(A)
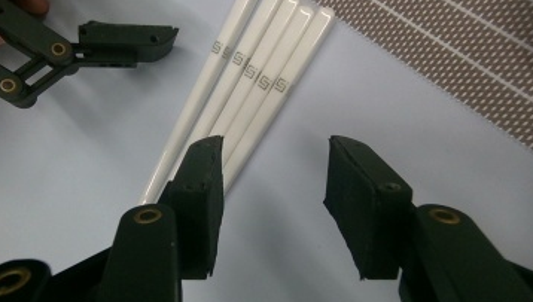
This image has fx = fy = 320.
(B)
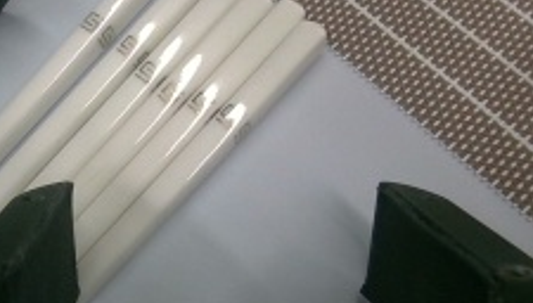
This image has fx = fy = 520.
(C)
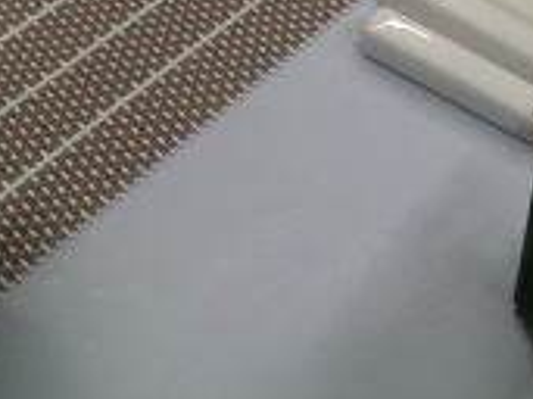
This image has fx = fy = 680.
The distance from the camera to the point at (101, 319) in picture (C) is 3.8 inches.
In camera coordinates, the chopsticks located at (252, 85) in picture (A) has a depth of 5.3 inches.
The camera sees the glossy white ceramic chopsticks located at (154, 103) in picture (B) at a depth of 4.5 inches.
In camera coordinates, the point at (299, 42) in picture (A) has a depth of 5.0 inches.
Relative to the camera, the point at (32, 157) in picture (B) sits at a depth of 4.3 inches.
